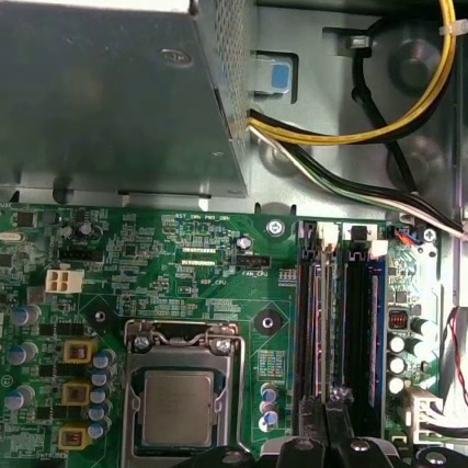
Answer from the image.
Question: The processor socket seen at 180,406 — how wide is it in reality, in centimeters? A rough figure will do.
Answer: The processor socket seen at 180,406: about 3cm.

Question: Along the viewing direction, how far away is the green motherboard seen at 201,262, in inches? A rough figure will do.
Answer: It's about 8in away.

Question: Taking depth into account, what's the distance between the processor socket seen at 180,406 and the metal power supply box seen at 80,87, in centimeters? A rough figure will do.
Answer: It comes to 14cm.

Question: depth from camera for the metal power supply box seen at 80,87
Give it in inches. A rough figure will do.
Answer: 3in, roughly.

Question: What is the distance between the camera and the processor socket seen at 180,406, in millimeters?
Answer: I'd say 188mm.

